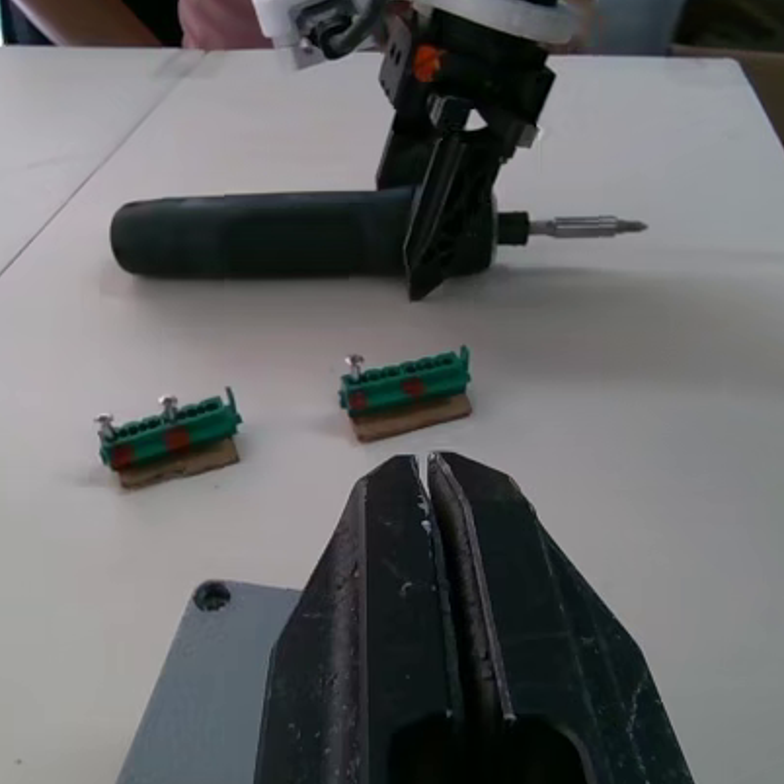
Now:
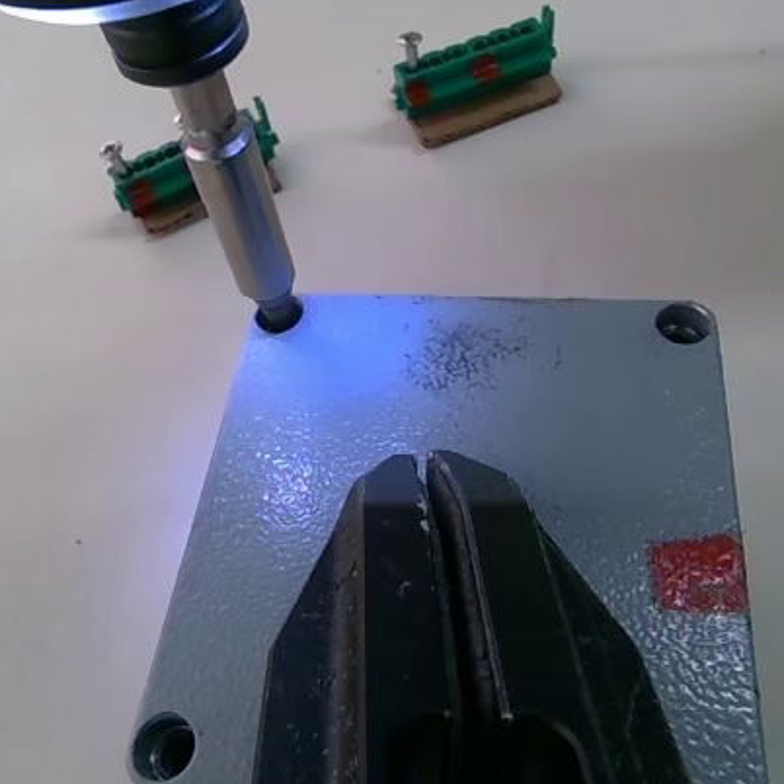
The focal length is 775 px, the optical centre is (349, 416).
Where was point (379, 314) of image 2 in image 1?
hidden
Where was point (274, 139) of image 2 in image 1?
[238, 419]
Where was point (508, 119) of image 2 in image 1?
[428, 426]
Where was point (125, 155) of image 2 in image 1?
[114, 423]
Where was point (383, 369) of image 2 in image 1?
hidden
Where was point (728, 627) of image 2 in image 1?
out of view
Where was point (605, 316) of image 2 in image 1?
hidden
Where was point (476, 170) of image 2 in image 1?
hidden
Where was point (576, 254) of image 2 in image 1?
hidden
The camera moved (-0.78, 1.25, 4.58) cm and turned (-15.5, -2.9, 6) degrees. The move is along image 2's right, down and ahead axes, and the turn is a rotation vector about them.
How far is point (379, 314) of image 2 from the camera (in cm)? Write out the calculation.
Match in image 1: hidden, so can't triangulate
Depth by eye ≈ 12.9 cm
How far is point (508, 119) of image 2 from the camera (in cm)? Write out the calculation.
Match in image 1: (428, 426)
Lens distortion: small
With the camera's turn undone = (428, 426) rotated by (15.5, 2.9, -6) degrees = (461, 201)
Parallax in y = 201 - 119 = 82 px
Pixels from centre = 201 - 416 = -215 px
Depth = (focal length × move down - pixels from centre × move ahead) / parallax = (775 × 1.25 - (-215) × 4.58) / 82 = (968.75 - (-984.7)) / 82 = 1953.45 / 82 = 23.8 cm
